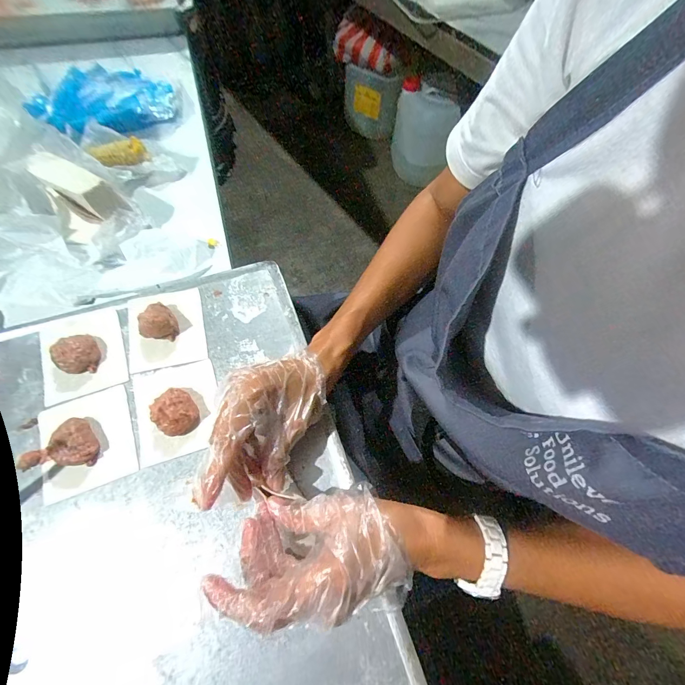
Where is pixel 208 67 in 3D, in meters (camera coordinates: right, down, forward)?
(-0.325, -0.667, 0.807)

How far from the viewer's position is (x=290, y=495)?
0.259 metres

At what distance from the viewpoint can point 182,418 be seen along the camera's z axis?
0.953 ft

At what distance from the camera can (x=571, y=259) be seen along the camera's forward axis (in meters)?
0.178

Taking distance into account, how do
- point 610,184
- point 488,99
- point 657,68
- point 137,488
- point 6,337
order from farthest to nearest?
point 6,337 → point 137,488 → point 488,99 → point 610,184 → point 657,68

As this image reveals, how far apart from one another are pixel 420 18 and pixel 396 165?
0.636 m

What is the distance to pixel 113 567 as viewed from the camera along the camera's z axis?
0.841 ft

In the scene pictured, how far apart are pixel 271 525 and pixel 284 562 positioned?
0.026 meters

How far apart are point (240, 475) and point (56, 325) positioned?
0.261 metres

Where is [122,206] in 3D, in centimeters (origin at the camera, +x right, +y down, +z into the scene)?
(-24.8, -15.3, 37.6)

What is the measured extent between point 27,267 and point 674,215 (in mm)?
525

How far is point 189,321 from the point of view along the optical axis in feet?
1.141

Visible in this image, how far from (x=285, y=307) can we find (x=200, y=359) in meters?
0.101

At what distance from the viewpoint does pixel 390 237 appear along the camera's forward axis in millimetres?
339

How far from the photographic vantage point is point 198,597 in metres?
0.250

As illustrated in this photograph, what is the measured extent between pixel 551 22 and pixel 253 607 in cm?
35.3

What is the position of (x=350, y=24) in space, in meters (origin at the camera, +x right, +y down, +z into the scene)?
(0.031, -1.183, 1.239)

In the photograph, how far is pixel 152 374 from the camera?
32.4cm

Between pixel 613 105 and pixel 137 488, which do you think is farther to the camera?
pixel 137 488

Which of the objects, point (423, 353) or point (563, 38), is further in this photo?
point (423, 353)

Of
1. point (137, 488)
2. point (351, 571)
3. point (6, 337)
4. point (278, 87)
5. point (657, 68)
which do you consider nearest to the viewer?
point (657, 68)

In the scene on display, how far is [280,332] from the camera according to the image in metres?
0.346

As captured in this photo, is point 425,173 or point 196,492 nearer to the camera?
point 196,492
